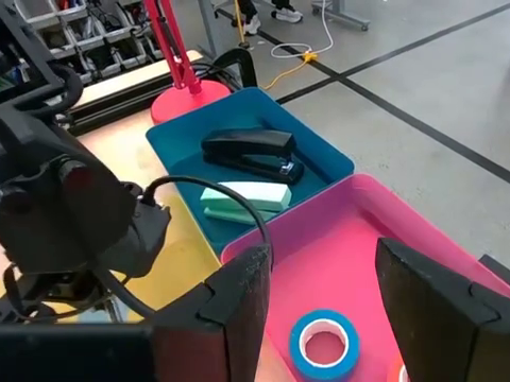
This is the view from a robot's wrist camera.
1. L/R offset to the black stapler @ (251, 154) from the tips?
For the black stapler @ (251, 154): 0.063 metres left.
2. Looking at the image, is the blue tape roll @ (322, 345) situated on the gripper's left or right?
The answer is right.
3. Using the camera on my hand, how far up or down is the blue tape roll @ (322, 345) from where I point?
The blue tape roll @ (322, 345) is 0.190 metres down.
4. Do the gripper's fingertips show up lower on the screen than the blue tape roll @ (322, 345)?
No.
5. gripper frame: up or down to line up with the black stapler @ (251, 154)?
To aim directly at the black stapler @ (251, 154), the end effector must shift, in its own frame, down.
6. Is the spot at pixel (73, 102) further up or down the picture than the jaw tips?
The spot at pixel (73, 102) is further up in the picture.
